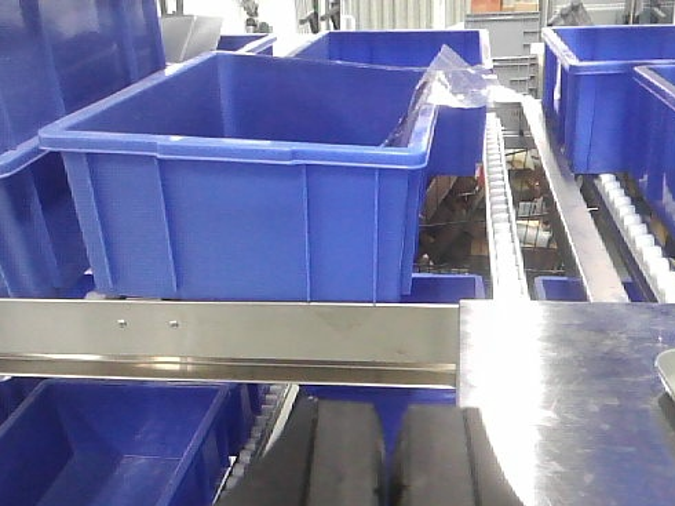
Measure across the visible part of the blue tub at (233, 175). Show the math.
Physical size ≈ 31.8 cm
Opposite edges: (68, 172), (425, 180)
Apparent size = √((425 - 68)² + (180 - 172)²) = 357 px
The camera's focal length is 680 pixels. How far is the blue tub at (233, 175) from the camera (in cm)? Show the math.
Depth = focal length · physical size / apparent size = 680 · 31.8 / 357 = 60.6 cm
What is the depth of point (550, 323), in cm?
57.4
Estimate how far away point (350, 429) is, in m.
0.108
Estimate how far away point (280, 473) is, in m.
0.096
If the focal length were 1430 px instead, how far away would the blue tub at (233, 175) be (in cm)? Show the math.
Depth = focal length · physical size / apparent size = 1430 · 31.8 / 357 = 127.4 cm
